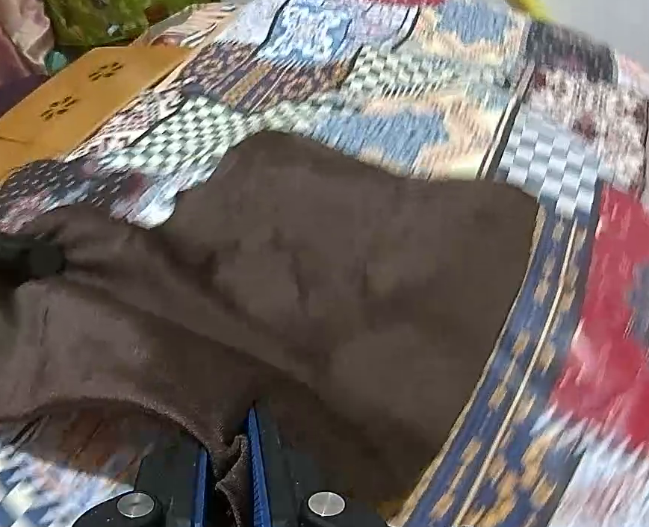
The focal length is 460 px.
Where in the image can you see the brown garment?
[311,287]

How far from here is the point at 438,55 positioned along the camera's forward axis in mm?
586

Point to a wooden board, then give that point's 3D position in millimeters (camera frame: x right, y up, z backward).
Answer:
[57,123], at (-472, 270, -715)

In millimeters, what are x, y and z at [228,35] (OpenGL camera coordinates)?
(-145, 397, -718)

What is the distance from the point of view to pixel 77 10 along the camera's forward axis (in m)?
1.401

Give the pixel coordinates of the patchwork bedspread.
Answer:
[647, 332]

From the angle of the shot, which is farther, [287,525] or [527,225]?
[527,225]

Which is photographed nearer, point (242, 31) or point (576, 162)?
point (576, 162)

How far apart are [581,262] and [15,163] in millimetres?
801

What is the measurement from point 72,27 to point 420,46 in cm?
155.1

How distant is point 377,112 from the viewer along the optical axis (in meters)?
0.482

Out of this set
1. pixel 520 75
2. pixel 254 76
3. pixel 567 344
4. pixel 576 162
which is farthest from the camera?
pixel 254 76

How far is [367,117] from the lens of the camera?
466 millimetres

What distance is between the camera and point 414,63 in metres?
0.561

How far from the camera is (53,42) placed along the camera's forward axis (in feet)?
5.033

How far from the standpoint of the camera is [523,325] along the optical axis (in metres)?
0.250

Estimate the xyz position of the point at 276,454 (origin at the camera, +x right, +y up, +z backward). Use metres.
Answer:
(-0.010, -0.043, -0.098)

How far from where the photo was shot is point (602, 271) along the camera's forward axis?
26.8 centimetres

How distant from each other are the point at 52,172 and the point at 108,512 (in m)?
0.518

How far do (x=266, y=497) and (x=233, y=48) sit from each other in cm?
73.3
